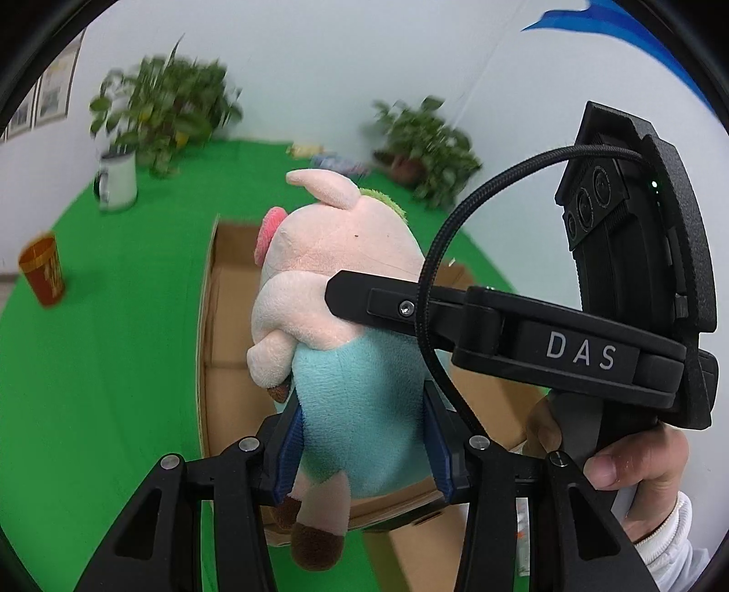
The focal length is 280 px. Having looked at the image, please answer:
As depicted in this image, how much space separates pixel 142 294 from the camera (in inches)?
12.39

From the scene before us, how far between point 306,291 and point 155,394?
271 mm

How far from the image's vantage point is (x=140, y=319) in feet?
0.947

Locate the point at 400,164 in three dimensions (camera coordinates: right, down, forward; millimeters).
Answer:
(156, -674, 1171)

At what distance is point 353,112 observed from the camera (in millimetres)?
964

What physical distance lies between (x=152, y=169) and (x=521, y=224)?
121.0 centimetres

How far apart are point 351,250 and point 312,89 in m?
1.124

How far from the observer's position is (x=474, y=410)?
15.29 inches

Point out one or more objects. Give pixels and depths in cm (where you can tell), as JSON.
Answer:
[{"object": "green table", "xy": [114, 319]}, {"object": "plush pig", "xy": [346, 328], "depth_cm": 11.0}, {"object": "white mug", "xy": [119, 180]}, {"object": "red cup", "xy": [43, 273]}, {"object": "ear", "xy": [326, 185], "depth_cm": 12.6}]

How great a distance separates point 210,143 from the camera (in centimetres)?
76.7

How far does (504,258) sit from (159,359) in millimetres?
1041

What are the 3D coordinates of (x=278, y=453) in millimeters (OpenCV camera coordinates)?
(-28, 46, 78)

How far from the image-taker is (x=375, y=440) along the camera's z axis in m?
0.107

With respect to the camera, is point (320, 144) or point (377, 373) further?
point (320, 144)

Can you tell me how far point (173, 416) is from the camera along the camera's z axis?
235 mm

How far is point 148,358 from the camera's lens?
0.264m

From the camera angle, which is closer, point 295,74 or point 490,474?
point 490,474
